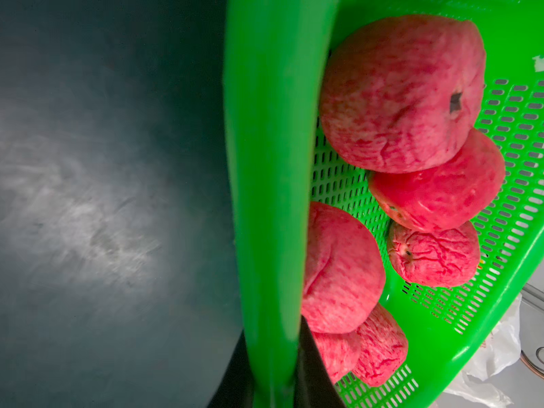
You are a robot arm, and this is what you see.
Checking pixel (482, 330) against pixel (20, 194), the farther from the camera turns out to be pixel (482, 330).
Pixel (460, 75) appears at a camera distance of 9 cm.
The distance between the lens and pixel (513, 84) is 16 cm.
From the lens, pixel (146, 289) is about 15 cm away.
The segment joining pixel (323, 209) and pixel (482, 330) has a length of 22 cm.
